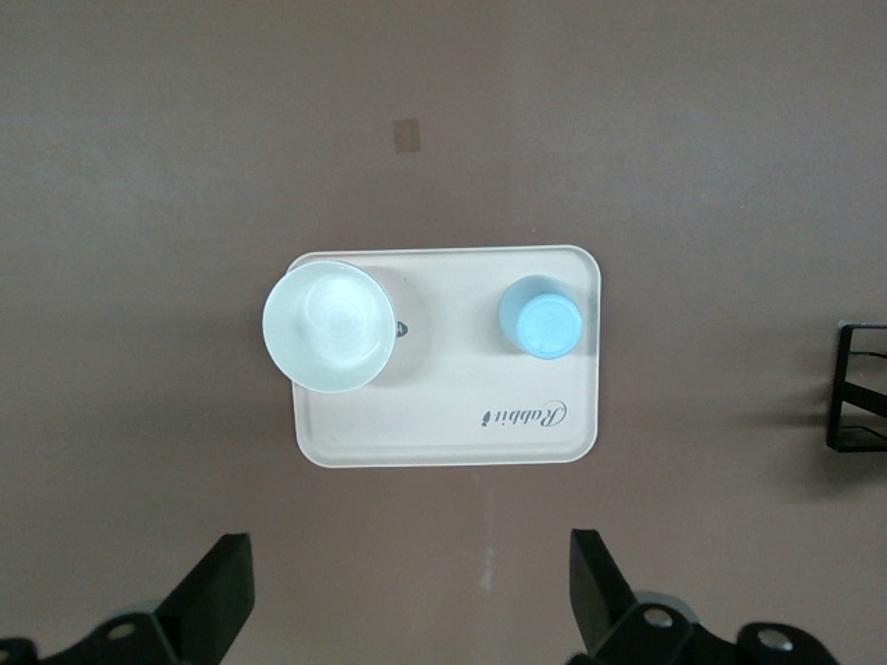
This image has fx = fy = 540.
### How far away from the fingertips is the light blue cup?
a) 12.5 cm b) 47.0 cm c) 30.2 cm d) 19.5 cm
c

